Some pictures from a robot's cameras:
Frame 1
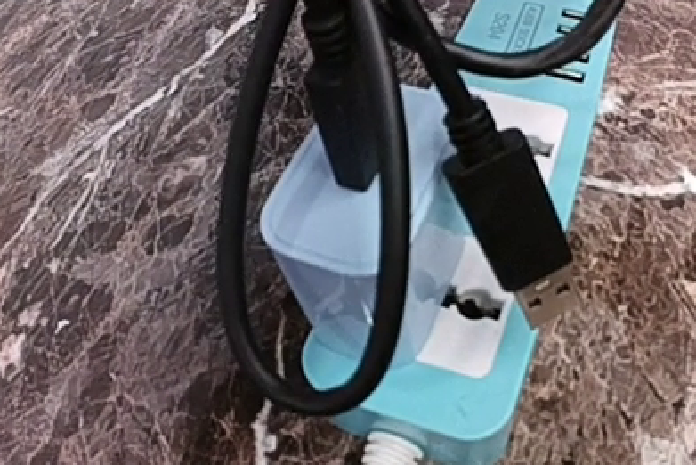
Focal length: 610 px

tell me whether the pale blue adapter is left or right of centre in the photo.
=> right
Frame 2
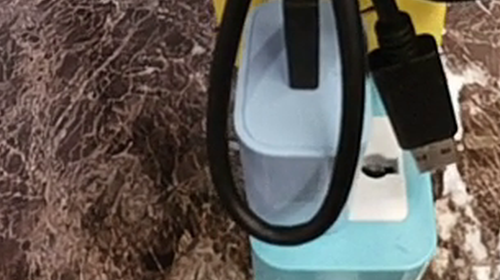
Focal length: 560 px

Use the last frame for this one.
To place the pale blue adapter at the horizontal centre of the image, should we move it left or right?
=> left
